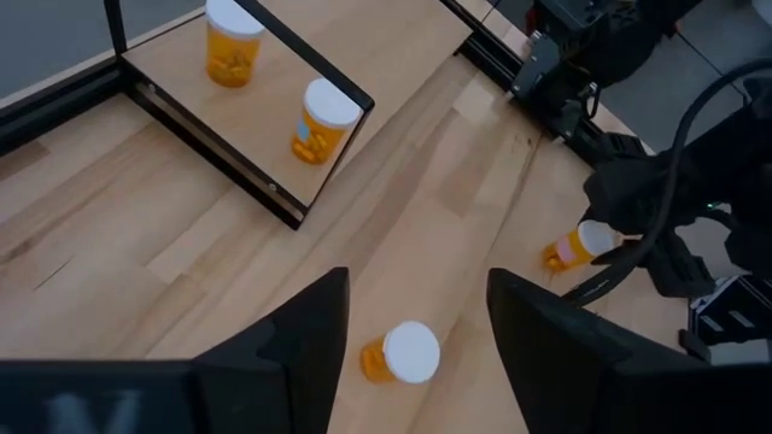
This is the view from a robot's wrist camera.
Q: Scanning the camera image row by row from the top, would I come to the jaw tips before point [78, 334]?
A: Yes.
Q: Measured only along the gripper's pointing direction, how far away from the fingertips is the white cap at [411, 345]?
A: I'd say 6.0 inches.
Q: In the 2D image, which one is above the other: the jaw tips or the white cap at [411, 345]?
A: In the 2D image, the jaw tips are above the white cap at [411, 345].
